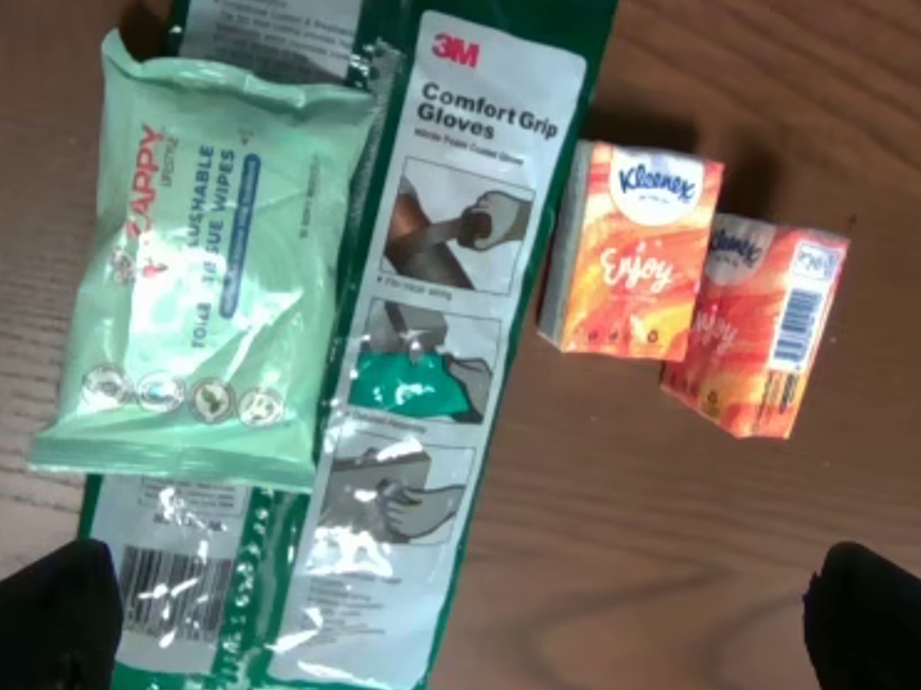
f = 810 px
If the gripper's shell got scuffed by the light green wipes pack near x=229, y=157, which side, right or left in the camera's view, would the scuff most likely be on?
left
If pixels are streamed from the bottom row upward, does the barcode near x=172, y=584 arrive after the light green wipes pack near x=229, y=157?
no
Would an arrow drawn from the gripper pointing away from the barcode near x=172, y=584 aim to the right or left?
right
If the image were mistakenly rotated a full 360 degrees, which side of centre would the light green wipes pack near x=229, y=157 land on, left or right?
left
